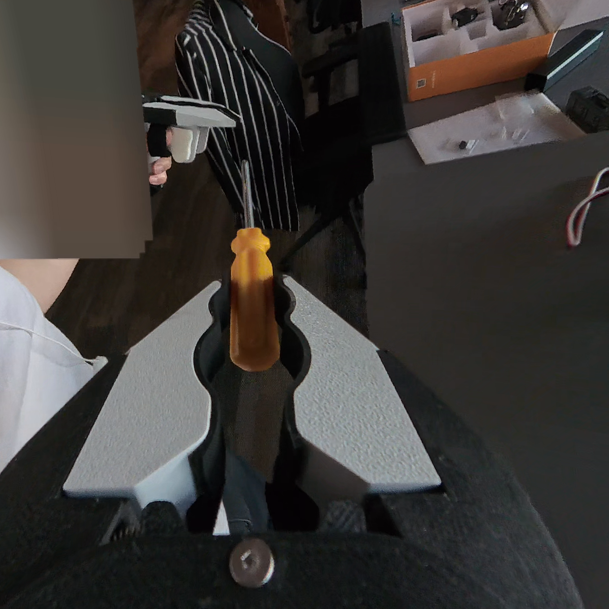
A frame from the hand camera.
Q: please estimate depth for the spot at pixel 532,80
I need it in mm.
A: 875 mm
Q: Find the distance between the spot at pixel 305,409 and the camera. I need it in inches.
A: 3.1 in
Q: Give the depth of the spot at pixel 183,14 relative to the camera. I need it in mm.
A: 4151 mm
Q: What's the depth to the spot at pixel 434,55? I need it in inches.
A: 40.0 in
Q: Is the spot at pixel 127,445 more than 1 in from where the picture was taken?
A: yes
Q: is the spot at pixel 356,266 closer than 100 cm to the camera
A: no
